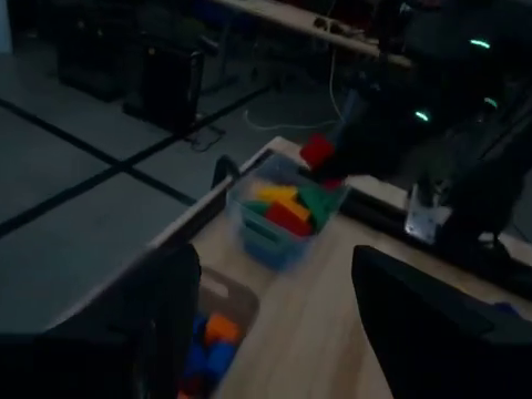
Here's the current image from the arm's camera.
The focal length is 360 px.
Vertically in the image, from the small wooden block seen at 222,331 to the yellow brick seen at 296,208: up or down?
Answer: up
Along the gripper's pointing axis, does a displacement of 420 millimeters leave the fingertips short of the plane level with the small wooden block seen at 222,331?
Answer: no
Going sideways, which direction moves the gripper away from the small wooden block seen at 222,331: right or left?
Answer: right
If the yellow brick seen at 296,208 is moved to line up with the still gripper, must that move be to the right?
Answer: no
